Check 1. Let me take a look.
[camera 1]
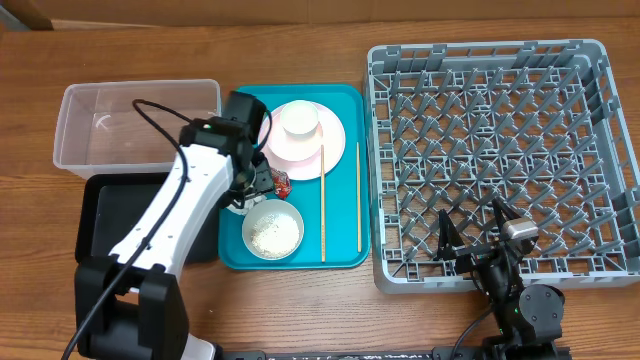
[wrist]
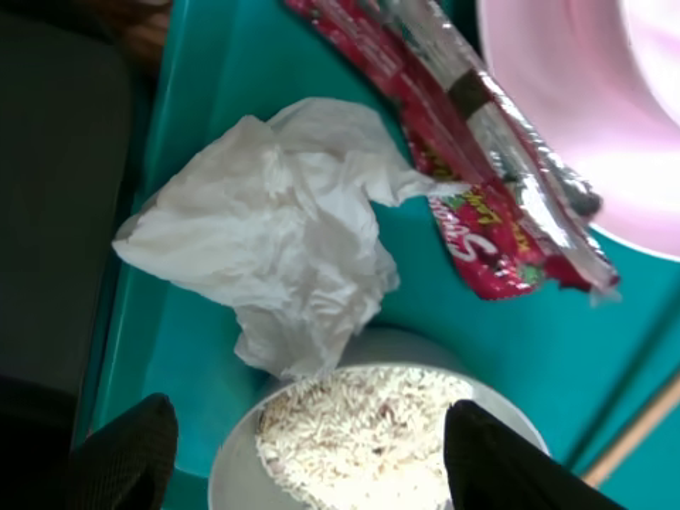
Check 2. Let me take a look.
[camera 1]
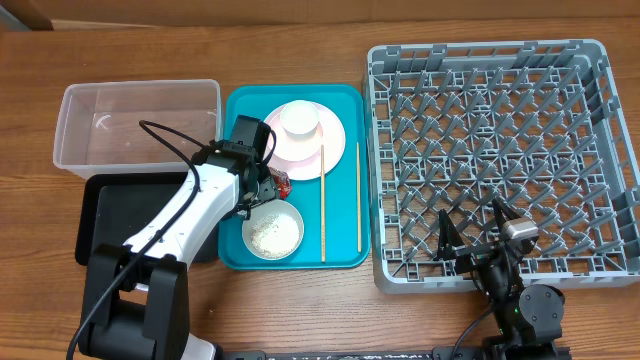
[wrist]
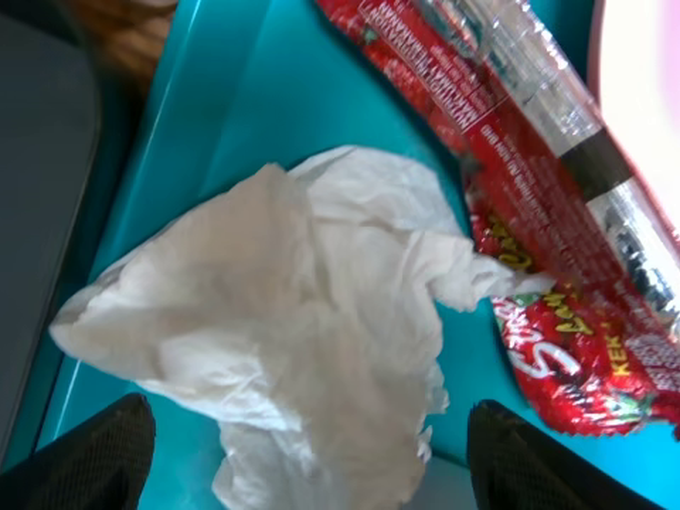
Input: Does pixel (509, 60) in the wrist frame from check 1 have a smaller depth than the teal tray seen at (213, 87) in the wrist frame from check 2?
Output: No
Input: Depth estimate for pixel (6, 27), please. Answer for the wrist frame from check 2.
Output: About 0.113m
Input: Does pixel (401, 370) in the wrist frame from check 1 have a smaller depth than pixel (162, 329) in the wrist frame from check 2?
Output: No
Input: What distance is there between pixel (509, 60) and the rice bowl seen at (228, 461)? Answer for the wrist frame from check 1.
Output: About 0.169m
